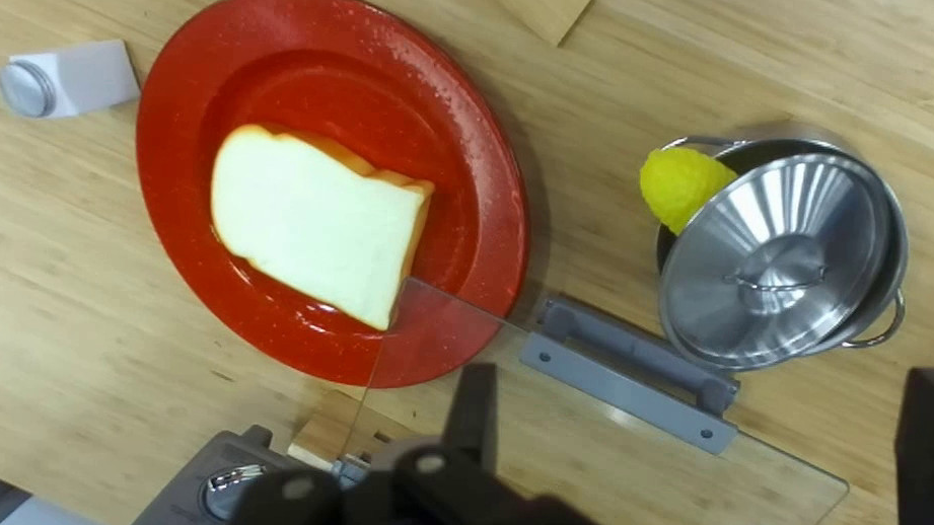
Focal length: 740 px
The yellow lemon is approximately 1.4 inches in width.
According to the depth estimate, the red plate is 17.2 inches from the camera.
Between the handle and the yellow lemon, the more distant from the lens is the handle.
